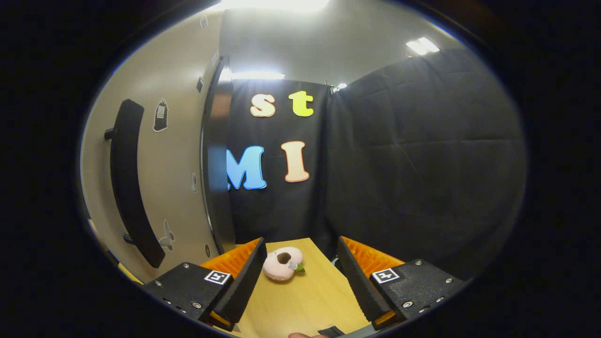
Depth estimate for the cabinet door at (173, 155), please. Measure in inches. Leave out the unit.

7.4

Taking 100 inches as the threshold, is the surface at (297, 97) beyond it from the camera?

No

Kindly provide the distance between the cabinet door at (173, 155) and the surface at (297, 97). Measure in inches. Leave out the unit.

46.1

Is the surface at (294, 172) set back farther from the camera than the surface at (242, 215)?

Yes

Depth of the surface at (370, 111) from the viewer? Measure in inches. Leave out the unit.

30.3

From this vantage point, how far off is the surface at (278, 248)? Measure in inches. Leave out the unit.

27.0

